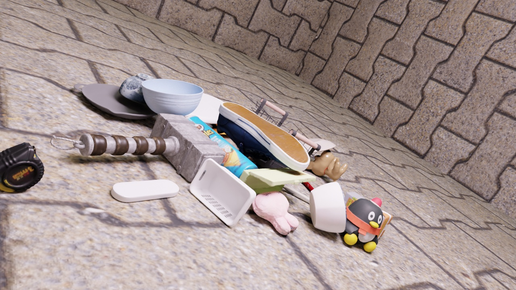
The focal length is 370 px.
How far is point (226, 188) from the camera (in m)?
0.709
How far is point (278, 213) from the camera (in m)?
0.763
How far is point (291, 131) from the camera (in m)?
1.020
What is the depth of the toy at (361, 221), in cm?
88.4
